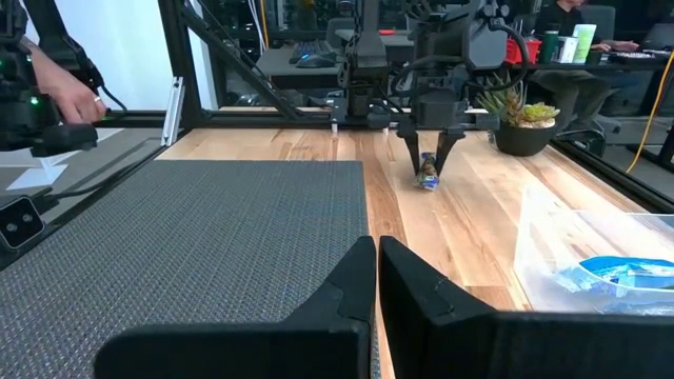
<question>Depth estimate for the spot at (x=599, y=272), please. (Unit: centimetres)</question>
<answer>29.5 centimetres</answer>
<question>Depth estimate for the bar at (x=429, y=171), please. (Unit: centimetres)</question>
<answer>48.0 centimetres</answer>
<question>Depth estimate for the spot at (x=531, y=275), please. (Unit: centimetres)</question>
<answer>32.5 centimetres</answer>
<question>Depth estimate for the spot at (x=294, y=122), please. (Unit: centimetres)</question>
<answer>74.1 centimetres</answer>
<question>Depth estimate for the spot at (x=315, y=55), please. (Unit: centimetres)</question>
<answer>114.5 centimetres</answer>
<question>Depth estimate for the spot at (x=276, y=217), please. (Unit: centimetres)</question>
<answer>41.6 centimetres</answer>
<question>What is the distance between the bar at (x=429, y=171) and the spot at (x=276, y=217), measured point to point, in centimetres?</question>
<answer>22.0 centimetres</answer>
